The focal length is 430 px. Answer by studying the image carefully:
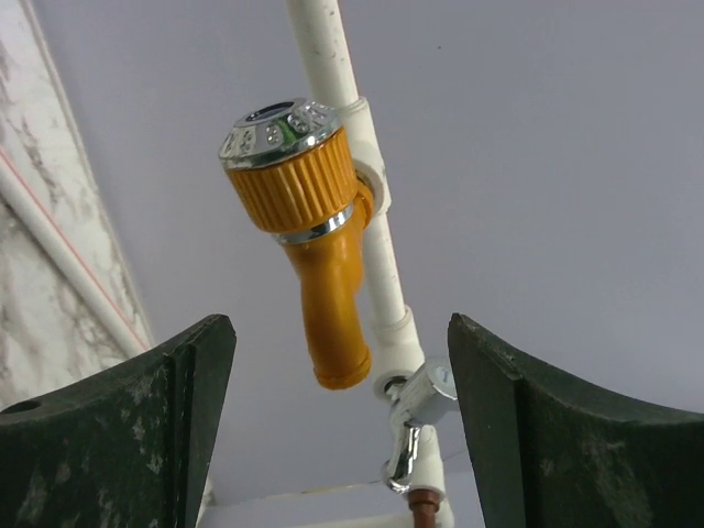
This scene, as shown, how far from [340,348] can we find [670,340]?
65.0 cm

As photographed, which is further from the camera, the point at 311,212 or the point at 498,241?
the point at 498,241

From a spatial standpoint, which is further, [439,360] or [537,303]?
[537,303]

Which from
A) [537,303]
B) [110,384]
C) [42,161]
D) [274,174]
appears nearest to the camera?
[110,384]

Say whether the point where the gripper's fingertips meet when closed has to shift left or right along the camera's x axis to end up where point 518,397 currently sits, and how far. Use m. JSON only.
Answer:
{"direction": "right", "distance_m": 0.037}

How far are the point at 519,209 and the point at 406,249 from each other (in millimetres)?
158

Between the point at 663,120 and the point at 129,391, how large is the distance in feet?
2.09

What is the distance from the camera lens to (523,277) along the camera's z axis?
59.4cm

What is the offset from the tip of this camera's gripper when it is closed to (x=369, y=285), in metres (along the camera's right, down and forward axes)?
(0.015, -0.008, 0.133)

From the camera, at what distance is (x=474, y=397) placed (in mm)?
115

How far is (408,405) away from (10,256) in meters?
0.44

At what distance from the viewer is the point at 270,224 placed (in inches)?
5.10

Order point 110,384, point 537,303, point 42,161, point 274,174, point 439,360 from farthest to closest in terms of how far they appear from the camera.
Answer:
point 537,303 > point 42,161 > point 439,360 > point 274,174 > point 110,384

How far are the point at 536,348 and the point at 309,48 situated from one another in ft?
1.83

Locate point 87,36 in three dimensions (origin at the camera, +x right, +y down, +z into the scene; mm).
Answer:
(-347, -298, 550)

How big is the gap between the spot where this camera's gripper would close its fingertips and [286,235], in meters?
0.04

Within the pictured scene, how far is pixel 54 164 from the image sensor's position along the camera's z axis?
525 millimetres

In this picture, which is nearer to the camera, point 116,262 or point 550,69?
point 550,69

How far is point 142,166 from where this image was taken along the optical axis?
1.944 feet

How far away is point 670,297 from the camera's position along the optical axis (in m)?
0.58

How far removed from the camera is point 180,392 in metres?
0.10

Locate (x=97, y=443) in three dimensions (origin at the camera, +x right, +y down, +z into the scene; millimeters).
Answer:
(-43, 29, 71)

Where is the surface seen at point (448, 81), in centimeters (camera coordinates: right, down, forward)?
(11.4, -22.9, 53.0)

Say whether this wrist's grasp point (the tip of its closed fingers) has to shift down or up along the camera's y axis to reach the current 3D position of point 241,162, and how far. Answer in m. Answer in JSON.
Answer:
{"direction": "up", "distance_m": 0.048}

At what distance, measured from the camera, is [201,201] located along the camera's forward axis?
0.60 m

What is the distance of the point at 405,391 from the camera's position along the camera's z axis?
10.40 inches

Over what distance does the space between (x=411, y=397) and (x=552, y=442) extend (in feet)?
0.64
